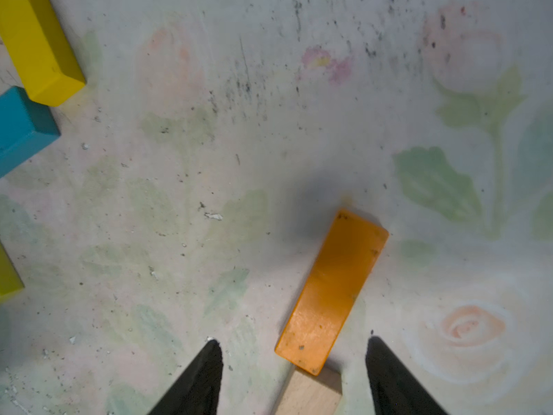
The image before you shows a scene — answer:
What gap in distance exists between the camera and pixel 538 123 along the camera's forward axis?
11.0cm

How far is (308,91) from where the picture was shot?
0.437 feet

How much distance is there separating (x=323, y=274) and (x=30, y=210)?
220 mm

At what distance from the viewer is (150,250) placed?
0.165m

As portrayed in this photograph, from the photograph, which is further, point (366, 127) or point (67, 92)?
point (67, 92)

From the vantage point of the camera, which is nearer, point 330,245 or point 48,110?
point 330,245

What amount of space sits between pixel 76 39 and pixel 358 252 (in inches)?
8.54

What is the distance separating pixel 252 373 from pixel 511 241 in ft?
0.560

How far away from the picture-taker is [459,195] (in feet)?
0.394

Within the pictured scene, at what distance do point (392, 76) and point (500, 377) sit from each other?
16.8 centimetres

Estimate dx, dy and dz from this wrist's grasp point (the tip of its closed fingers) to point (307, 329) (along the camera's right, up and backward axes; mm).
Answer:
(12, -11, -36)

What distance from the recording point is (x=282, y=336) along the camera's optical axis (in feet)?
0.437

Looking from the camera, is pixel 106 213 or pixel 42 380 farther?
pixel 42 380

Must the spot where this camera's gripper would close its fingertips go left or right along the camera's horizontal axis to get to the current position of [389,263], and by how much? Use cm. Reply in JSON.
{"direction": "right", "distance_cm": 6.0}

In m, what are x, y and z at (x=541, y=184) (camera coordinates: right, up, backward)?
(0.135, 0.011, -0.112)

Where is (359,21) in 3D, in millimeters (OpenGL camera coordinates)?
(45, 92, -125)

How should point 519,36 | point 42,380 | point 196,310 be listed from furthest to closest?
point 42,380 > point 196,310 > point 519,36

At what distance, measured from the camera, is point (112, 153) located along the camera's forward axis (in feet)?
0.539

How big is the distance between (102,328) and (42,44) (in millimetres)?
178

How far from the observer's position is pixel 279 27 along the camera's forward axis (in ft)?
0.439

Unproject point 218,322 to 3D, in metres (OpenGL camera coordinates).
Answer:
(-0.038, -0.073, -0.158)

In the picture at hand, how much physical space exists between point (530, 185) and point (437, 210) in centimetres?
4.5

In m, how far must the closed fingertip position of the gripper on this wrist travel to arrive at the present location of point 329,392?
0.064

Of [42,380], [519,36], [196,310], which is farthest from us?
[42,380]

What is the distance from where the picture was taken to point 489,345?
12.2 cm

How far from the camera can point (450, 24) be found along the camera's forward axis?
0.379 ft

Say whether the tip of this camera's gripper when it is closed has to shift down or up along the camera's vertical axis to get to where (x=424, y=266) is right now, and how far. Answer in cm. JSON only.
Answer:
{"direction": "up", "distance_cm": 2.2}
